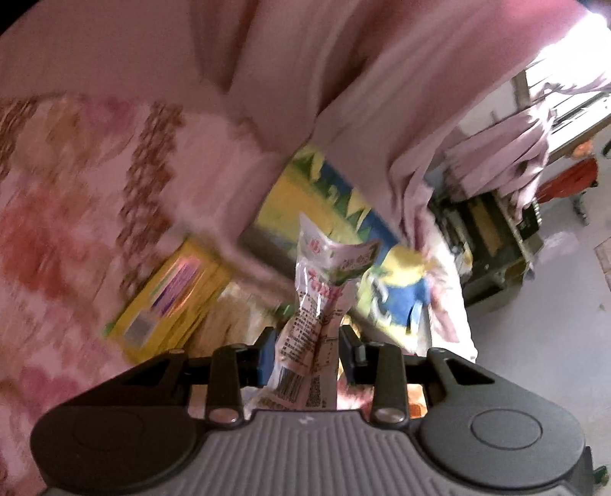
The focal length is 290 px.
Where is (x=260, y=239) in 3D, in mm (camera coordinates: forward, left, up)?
(283, 47, 26)

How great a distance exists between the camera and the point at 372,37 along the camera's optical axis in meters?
0.357

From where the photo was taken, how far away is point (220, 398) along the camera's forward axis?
6.6 centimetres

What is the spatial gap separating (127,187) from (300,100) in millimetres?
378

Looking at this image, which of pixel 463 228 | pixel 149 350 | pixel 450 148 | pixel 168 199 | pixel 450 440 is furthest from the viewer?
pixel 463 228

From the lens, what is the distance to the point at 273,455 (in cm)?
4.7

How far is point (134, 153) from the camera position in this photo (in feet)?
0.735

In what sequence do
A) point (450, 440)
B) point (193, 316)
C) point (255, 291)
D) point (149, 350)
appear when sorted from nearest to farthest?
1. point (450, 440)
2. point (149, 350)
3. point (193, 316)
4. point (255, 291)

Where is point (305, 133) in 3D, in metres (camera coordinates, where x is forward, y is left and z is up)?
(0.537, 0.004, 0.270)

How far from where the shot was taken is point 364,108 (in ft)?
1.681

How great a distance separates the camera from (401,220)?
66.5cm

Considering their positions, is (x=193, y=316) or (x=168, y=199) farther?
(x=168, y=199)

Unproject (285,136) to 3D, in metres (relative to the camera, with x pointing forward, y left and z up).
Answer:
(0.468, 0.038, 0.229)

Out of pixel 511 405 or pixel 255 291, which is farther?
pixel 255 291

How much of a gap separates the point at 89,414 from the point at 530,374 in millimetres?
2014

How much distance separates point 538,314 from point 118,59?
2.261m

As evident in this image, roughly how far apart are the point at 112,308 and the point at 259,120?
1.223ft

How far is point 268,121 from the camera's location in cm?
43.5

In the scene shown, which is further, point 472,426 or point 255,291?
point 255,291

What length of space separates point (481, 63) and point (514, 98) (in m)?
0.374

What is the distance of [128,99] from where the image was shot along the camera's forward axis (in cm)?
22.6

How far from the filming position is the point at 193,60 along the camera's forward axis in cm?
31.2
